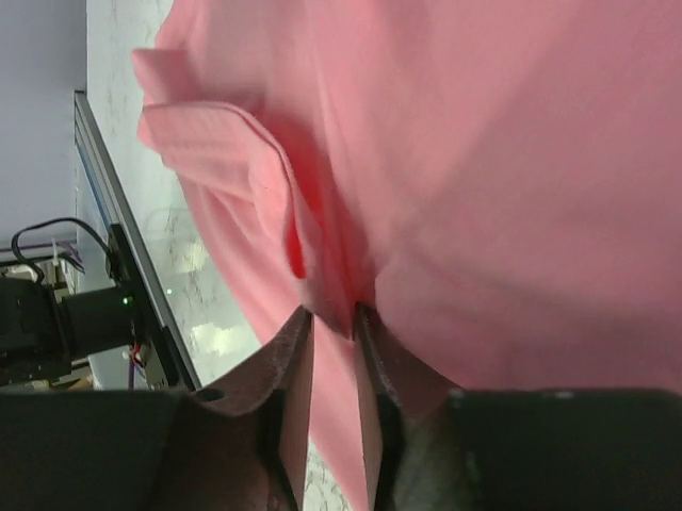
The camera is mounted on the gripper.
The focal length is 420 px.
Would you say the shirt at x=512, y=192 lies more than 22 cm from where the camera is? no
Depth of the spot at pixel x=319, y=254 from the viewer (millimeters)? Roughly 147 mm.
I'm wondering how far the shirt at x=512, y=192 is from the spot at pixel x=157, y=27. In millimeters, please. They're about 279 mm apart.
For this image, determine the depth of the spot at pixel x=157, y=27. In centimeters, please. 27.8 cm.
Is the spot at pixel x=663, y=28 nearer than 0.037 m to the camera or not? no
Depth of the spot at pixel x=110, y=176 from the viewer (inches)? The depth is 18.5 in.
